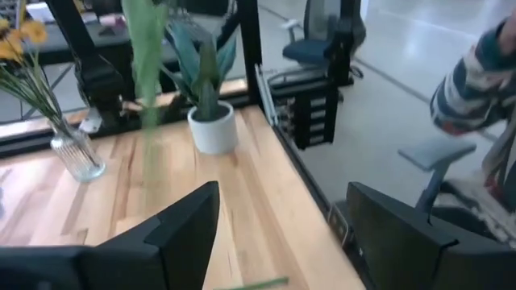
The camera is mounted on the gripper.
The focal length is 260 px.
1. 700 mm forward along the gripper axis — would that still leave it short of the spiky potted plant at (211, 121)? Return a boolean.
false
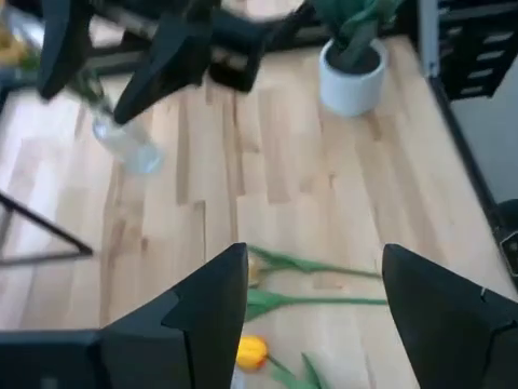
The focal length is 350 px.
2. 400 mm forward along the gripper axis — would that still leave it short of the yellow tulip at (250, 351)? Return a boolean.
false
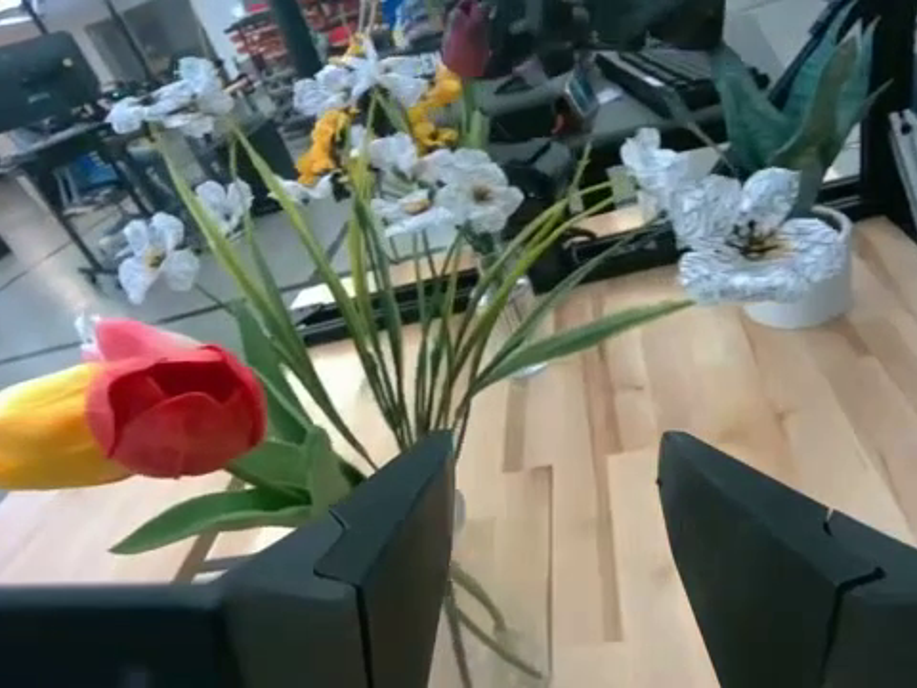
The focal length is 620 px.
3. 20 mm forward along the gripper axis — would that still leave it short of the yellow tulip at (20, 430)? Return a boolean.
true
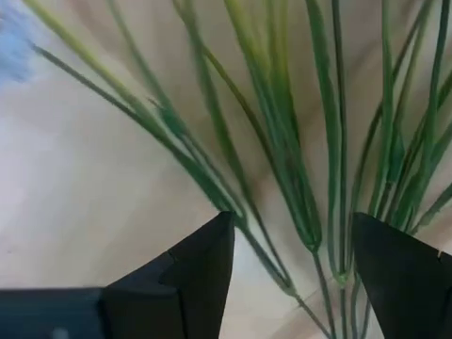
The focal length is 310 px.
4. 20 mm forward along the gripper axis — would that still leave it short of the pale-blossom spray at (273, 141)? Return a boolean.
true
